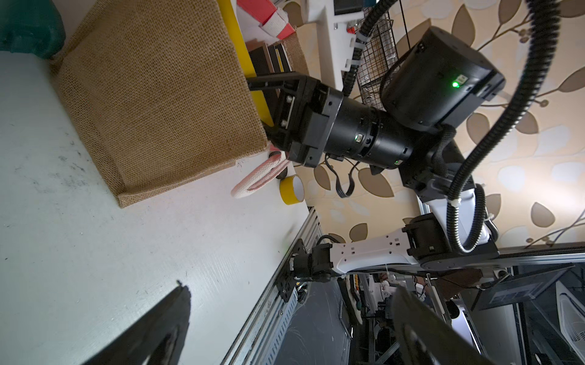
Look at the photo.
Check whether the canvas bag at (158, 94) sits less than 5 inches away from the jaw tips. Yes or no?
No

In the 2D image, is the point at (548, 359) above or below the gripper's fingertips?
Below

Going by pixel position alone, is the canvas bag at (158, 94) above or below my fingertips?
Above

